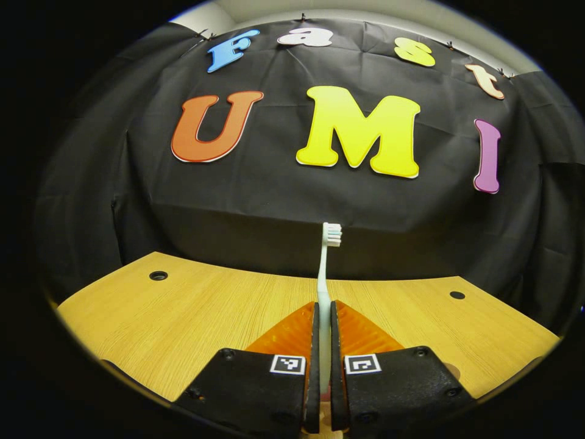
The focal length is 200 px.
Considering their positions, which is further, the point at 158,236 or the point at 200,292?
the point at 158,236

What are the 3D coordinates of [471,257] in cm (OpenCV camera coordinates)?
(63.2, 15.5, 46.2)

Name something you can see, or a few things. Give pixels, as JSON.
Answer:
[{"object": "toothbrush", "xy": [322, 280]}]

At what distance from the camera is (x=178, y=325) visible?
25.1cm

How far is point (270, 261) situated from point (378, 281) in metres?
0.319

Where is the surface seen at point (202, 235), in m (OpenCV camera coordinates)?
(-0.261, 0.050, 0.518)

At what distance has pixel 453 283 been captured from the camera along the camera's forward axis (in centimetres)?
44.8

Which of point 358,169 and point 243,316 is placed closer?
point 243,316

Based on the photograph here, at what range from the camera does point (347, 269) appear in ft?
1.673

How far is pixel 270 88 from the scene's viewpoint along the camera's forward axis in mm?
477

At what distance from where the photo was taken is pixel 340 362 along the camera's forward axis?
0.211ft

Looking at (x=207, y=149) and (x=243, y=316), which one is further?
(x=207, y=149)

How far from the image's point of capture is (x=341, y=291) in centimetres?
44.6

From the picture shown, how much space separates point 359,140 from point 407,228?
0.306 meters

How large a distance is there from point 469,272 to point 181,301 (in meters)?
0.894

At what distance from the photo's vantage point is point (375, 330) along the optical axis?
0.091 metres

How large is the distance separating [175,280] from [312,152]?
509 millimetres

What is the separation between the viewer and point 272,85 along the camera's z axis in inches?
18.71
